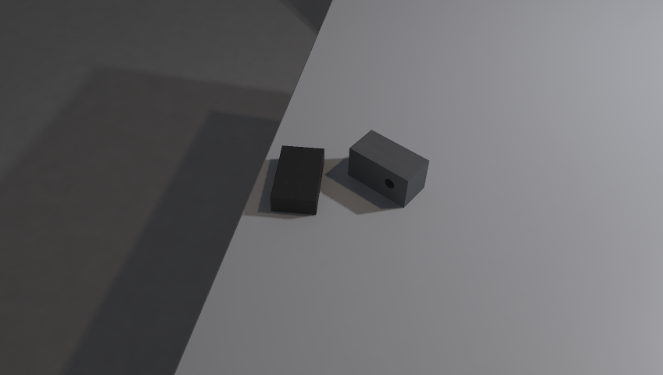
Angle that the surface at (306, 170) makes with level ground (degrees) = 0
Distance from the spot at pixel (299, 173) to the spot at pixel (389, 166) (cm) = 11
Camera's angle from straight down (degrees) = 44
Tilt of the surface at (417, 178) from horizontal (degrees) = 89
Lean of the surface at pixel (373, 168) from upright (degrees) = 0
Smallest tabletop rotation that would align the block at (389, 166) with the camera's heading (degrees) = 52
